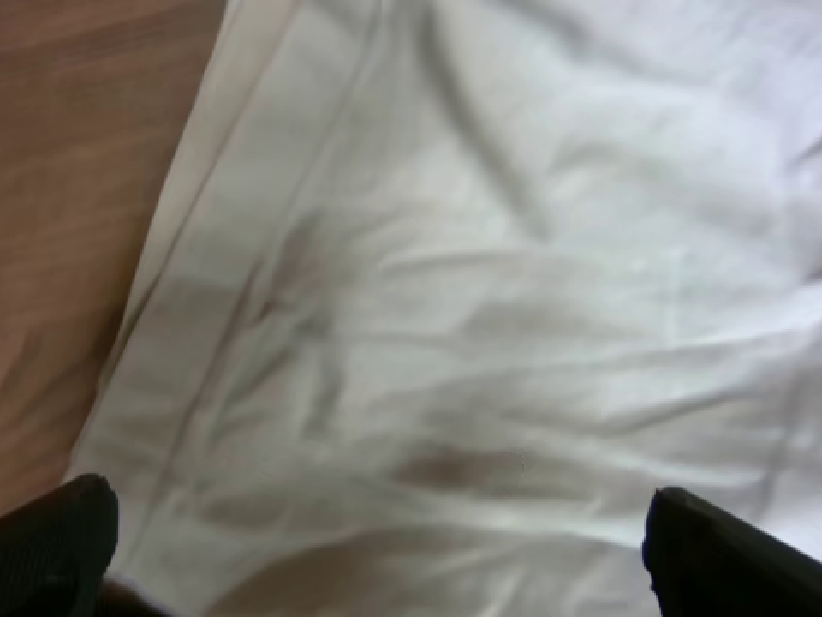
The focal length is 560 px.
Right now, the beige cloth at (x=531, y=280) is 5.0 in from the gripper tips.
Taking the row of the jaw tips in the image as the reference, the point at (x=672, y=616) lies below it.
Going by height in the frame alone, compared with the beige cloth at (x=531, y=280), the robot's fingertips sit lower.
